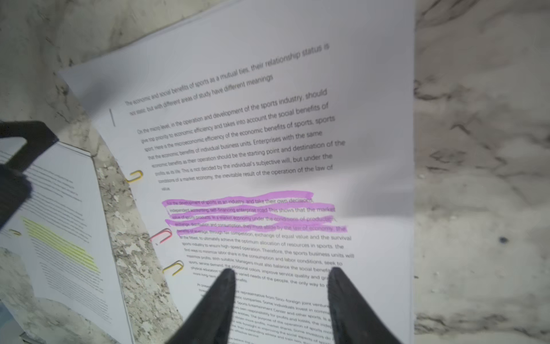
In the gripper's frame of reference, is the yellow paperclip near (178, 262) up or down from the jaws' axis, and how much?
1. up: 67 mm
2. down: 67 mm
2
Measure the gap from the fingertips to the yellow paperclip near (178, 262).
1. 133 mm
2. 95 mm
1
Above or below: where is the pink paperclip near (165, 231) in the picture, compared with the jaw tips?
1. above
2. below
1
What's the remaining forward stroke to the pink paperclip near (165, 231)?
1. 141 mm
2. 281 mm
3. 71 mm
3
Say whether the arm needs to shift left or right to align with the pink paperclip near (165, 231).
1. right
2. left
2
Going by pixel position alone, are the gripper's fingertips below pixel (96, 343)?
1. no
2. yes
1
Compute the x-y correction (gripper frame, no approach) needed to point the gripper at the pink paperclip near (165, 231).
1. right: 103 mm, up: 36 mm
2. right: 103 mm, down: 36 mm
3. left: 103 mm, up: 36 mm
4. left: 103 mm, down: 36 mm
4
